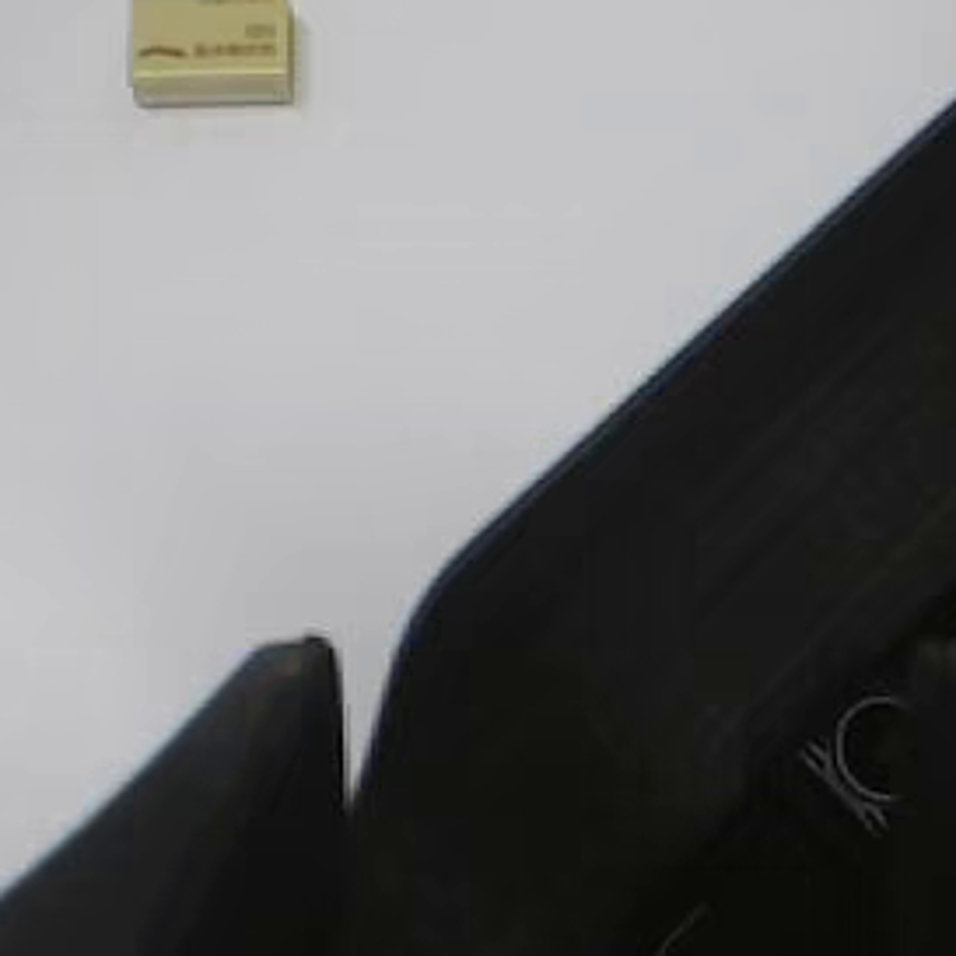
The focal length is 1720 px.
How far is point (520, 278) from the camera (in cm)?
34.3
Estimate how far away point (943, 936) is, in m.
0.11
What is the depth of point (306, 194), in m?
0.35
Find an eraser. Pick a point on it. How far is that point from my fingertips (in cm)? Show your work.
Where the fingertips would meet: at (621, 809), depth ≈ 12.0 cm
Eraser: at (204, 43), depth ≈ 34.6 cm
Forward = object depth − fingertip depth = 34.6 − 12.0 = 22.6 cm
Right of the fingertips ≈ -7.8 cm
Down from the fingertips ≈ -8.7 cm
Total distance = √(forward² + right² + down²) = √(22.6² + (-7.8)² + (-8.7)²) = 25.4 cm
